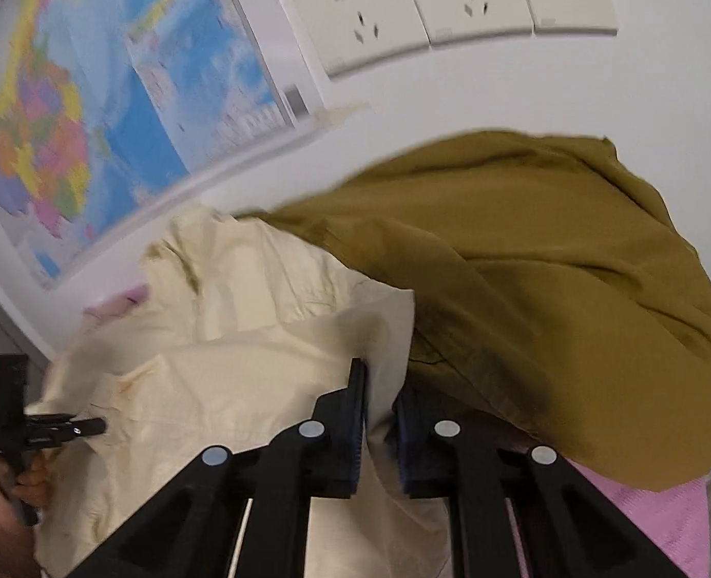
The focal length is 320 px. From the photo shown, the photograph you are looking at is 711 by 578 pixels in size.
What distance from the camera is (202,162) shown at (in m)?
0.281

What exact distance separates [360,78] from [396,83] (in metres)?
0.029

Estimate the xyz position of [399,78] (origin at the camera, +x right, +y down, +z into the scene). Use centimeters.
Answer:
(3.2, -16.8, 20.6)

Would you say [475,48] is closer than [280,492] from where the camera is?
No

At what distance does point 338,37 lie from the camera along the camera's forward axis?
0.623 feet

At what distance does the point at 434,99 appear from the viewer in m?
0.211

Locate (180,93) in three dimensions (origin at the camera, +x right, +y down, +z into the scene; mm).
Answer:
(-172, -189, 224)

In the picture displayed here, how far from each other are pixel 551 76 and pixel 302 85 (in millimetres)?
205

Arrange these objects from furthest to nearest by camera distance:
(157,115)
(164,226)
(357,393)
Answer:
1. (164,226)
2. (157,115)
3. (357,393)

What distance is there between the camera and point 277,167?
10.99 inches

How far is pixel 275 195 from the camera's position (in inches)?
11.83

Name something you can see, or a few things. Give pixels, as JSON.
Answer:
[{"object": "pink cloth", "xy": [651, 528]}, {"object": "olive garment", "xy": [554, 287]}, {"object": "map", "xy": [92, 112]}]

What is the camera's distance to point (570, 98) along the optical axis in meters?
0.172

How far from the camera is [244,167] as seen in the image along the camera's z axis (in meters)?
0.283

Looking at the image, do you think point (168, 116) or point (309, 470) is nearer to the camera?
point (309, 470)

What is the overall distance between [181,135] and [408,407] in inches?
12.72

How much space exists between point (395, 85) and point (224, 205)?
0.714 feet

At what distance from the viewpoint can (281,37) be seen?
19.2 centimetres
